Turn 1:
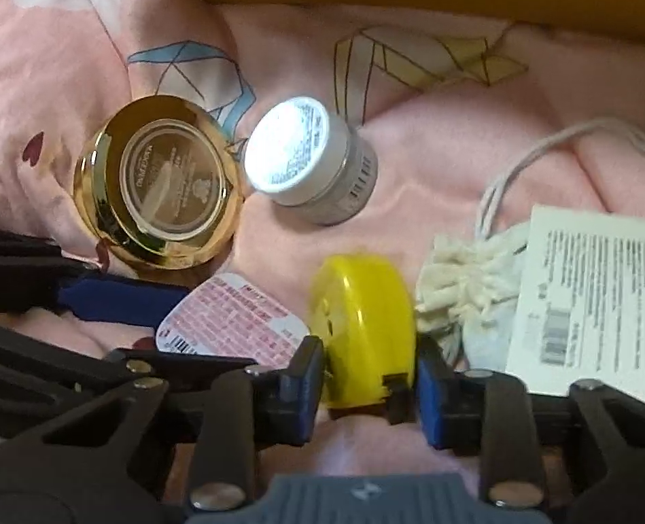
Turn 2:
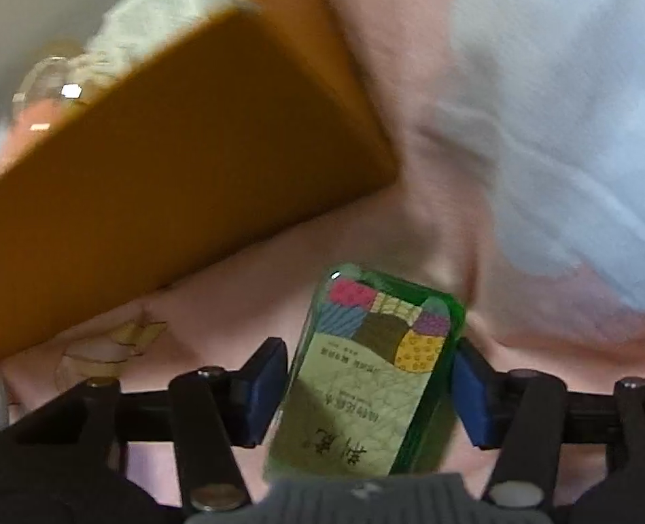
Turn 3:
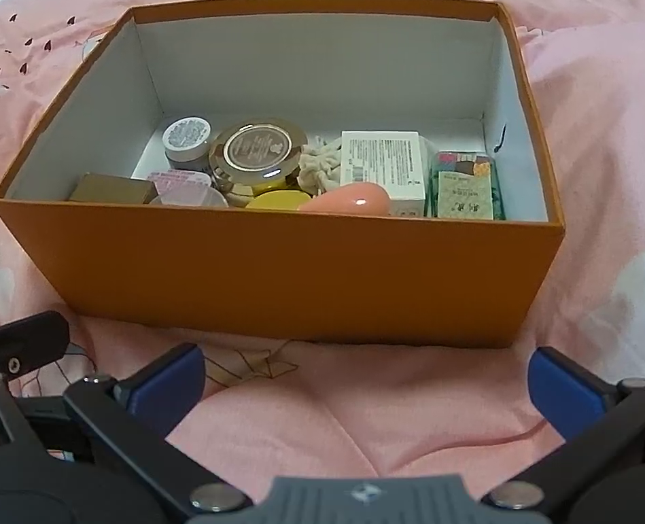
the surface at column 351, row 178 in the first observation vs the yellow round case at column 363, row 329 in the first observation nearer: the yellow round case at column 363, row 329 in the first observation
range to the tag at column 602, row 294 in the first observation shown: 5 in
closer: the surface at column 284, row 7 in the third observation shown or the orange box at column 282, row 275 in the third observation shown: the orange box at column 282, row 275 in the third observation shown
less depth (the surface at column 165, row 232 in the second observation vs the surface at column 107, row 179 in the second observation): the surface at column 107, row 179 in the second observation
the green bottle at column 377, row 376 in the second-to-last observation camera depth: 5 in
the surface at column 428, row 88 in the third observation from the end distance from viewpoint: 7 in
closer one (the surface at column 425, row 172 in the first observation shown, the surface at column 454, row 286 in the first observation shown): the surface at column 454, row 286 in the first observation shown
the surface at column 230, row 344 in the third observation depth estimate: 12 in
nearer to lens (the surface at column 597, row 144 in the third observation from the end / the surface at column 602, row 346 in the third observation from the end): the surface at column 602, row 346 in the third observation from the end
